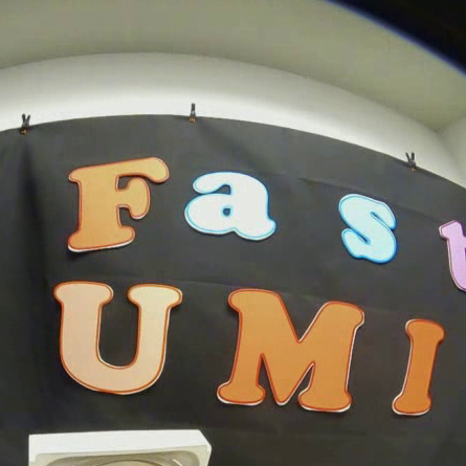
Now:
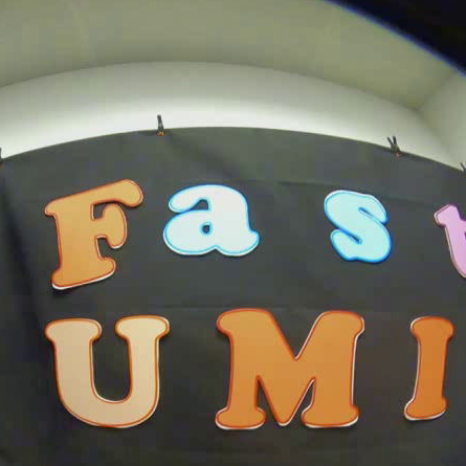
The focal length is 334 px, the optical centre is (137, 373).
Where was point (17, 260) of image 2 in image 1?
[32, 221]
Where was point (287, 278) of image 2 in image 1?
[297, 266]
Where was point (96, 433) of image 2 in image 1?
[94, 398]
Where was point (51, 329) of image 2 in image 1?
[61, 289]
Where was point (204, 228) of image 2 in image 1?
[225, 211]
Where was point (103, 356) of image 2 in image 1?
[111, 320]
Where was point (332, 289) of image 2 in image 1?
[338, 282]
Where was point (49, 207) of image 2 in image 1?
[74, 174]
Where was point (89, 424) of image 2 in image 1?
[88, 388]
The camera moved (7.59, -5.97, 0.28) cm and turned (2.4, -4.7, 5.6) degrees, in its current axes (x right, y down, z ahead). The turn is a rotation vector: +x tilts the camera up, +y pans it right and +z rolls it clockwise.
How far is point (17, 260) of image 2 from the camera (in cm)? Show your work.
Same point in image 1: (32, 221)
Lens distortion: too large to triangulate
Estimated depth ≈ 89.7 cm
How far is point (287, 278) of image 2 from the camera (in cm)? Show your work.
Same point in image 1: (297, 266)
Lens distortion: too large to triangulate
Estimated depth ≈ 70.9 cm
